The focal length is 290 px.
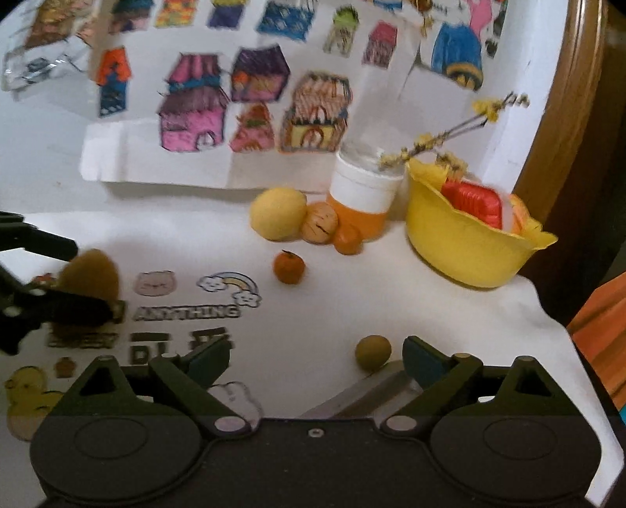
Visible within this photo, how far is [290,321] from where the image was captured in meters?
0.231

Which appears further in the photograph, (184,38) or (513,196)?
(513,196)

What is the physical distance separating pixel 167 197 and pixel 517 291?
476mm

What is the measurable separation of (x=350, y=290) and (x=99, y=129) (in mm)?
327

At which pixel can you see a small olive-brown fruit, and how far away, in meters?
(373, 352), 0.200 meters

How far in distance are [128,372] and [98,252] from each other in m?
0.141

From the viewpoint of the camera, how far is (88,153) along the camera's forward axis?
9.21 inches

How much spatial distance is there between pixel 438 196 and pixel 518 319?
0.623 ft

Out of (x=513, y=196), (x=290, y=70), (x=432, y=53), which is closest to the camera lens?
(x=290, y=70)

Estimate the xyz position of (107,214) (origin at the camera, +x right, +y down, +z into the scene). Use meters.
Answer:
(-0.246, -0.062, 0.276)

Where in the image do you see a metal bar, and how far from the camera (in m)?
(364, 391), 0.181 m

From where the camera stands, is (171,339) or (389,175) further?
(389,175)

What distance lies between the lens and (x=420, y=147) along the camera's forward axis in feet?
0.890

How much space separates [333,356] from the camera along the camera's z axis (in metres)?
0.212

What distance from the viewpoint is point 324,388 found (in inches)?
7.43

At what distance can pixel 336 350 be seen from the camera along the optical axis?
0.218m

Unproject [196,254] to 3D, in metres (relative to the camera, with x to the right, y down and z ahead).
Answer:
(-0.116, -0.012, 0.266)

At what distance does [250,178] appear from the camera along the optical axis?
1.040 feet

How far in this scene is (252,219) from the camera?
0.986ft
